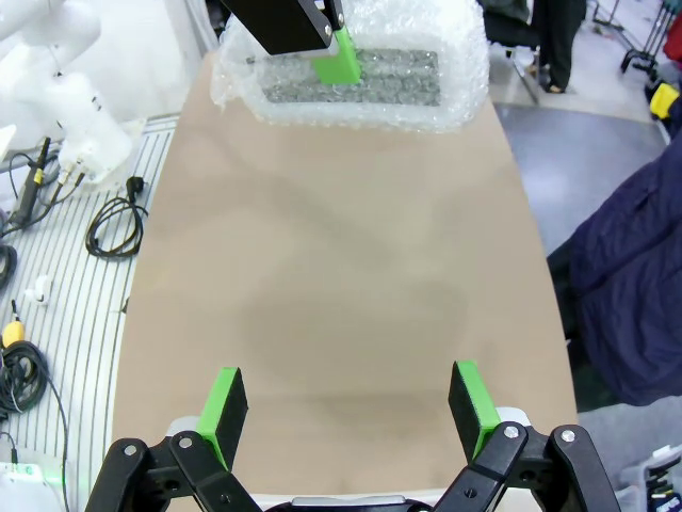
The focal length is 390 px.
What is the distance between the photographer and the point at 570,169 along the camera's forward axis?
1722 millimetres

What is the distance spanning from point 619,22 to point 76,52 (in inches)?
176.47

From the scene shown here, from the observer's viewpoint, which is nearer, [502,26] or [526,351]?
[526,351]

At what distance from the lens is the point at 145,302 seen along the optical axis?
1.640 feet

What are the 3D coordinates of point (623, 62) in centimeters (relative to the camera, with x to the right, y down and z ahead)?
(222.5, -158.5, 216.3)

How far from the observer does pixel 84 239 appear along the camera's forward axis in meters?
0.72

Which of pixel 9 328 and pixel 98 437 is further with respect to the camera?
pixel 9 328

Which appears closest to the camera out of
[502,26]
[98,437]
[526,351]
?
[526,351]

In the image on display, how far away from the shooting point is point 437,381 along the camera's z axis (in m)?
0.43

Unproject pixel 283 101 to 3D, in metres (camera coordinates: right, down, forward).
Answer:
(-0.035, -0.098, 0.220)

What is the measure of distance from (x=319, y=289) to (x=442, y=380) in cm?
19.1

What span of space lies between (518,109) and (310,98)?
2136mm

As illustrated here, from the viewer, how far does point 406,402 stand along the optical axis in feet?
1.39

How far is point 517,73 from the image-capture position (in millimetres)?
2100

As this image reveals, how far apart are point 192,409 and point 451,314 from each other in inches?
13.47

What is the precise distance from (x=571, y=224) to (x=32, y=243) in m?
2.00

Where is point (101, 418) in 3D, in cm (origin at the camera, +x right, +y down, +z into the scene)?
(-41.5, 26.8, 54.6)

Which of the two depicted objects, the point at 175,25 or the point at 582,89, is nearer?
the point at 175,25

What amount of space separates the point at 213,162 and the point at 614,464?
1.62 meters

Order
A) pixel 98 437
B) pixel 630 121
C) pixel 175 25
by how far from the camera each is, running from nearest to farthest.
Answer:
pixel 98 437 → pixel 175 25 → pixel 630 121

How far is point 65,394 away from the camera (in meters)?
0.57

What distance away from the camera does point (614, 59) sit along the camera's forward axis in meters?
2.30

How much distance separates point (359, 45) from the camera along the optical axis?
17.1 centimetres
